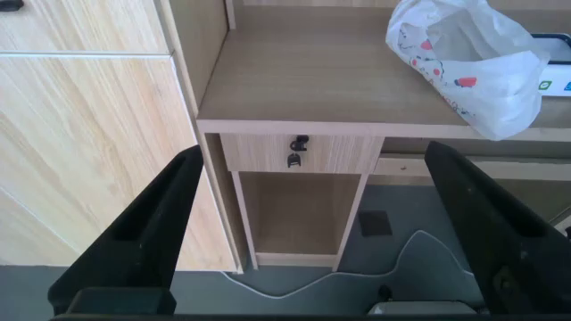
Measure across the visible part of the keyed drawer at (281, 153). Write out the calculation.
Actual span: about 29.3 cm
Endpoints: (224, 152), (378, 155)
Span in the image = sqrt((378 - 224)^2 + (155 - 152)^2) = 154 px
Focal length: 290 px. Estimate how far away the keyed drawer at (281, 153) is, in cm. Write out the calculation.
Distance = focal length * actual span / span in the image = 290 * 29.3 / 154 = 55.2 cm
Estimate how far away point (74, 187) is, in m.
0.65
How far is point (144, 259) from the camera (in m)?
0.08
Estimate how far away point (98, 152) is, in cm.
55.2
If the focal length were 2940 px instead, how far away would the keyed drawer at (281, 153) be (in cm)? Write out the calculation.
Distance = focal length * actual span / span in the image = 2940 * 29.3 / 154 = 559.4 cm
